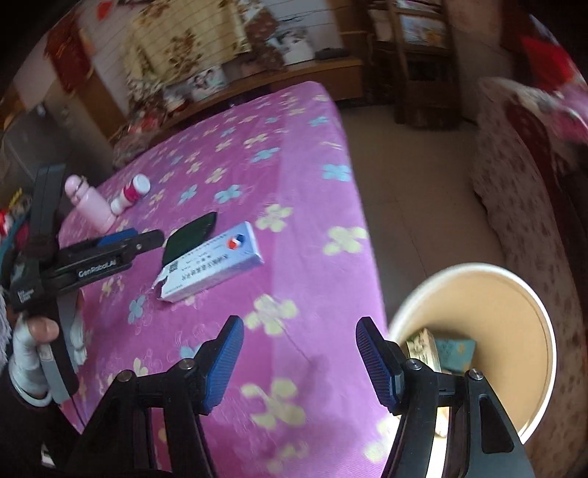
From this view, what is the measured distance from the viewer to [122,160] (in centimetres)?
112.5

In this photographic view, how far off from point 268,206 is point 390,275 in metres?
0.498

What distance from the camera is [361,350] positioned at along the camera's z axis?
0.342 ft

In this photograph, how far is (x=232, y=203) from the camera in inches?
10.77

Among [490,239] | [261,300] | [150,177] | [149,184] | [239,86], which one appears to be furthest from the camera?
[239,86]

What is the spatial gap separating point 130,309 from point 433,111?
4.694ft

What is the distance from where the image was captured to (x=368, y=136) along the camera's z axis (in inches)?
40.74

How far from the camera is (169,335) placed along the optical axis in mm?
193

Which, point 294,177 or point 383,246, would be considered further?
point 383,246

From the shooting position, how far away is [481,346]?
29.7cm

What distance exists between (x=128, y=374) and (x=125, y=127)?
75.28 inches

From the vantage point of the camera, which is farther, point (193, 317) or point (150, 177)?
point (150, 177)

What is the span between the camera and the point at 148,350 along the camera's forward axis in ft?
0.624

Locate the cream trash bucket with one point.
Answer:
(507, 294)

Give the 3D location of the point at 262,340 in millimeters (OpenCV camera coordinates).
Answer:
(-28, 64, 169)

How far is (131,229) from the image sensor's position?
22.5 cm

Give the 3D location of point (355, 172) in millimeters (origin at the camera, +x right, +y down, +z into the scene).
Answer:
(249, -374, 900)

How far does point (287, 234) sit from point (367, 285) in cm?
9.3
